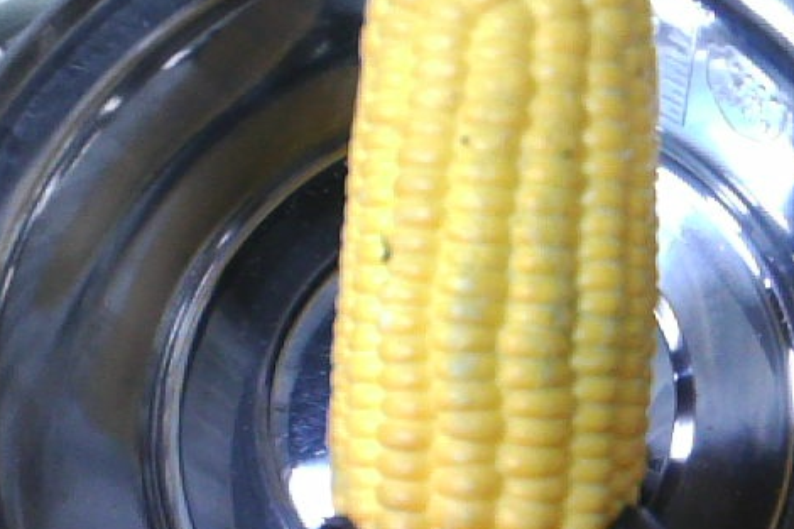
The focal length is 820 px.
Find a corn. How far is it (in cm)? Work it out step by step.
Location: (492, 343)
Opposite edges: (335, 365), (647, 365)
Apparent span = 647 - 335 = 312 px
Actual span: about 4.2 cm
Depth = focal length * actual span / apparent span = 820 * 4.2 / 312 = 11.0 cm
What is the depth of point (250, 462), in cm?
25.0
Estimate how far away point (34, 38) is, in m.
0.195
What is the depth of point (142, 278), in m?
0.231
